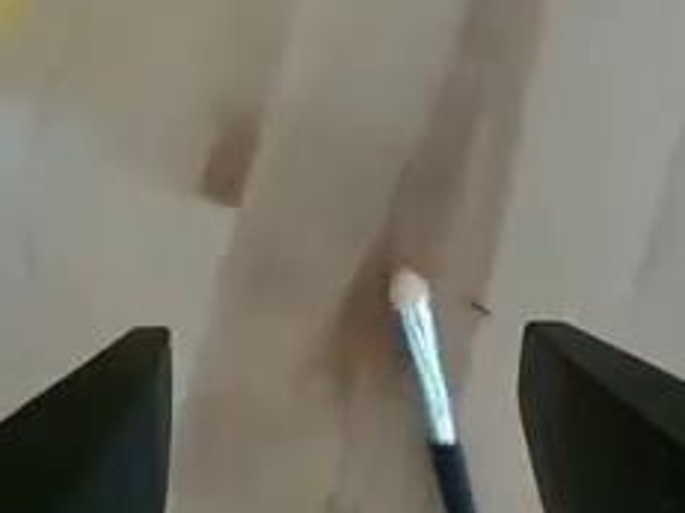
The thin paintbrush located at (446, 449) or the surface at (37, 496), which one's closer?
the surface at (37, 496)
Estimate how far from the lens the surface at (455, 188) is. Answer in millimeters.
~205 mm
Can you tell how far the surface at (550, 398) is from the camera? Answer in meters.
~0.114 m
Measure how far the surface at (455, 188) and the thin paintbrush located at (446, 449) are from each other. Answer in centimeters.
~5.5 cm
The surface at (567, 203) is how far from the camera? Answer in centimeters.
~21.2 cm
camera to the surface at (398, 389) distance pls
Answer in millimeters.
~207 mm
